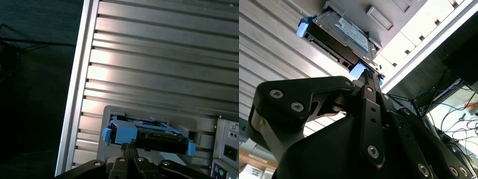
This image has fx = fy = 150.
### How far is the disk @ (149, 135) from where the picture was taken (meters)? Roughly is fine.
0.19 m

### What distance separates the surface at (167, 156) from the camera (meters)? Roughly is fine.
0.27 m

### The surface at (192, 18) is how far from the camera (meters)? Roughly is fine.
0.35 m

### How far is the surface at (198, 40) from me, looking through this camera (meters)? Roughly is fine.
0.35 m

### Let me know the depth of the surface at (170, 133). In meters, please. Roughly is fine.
0.21 m

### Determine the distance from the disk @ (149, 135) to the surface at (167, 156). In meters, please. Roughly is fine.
0.11 m

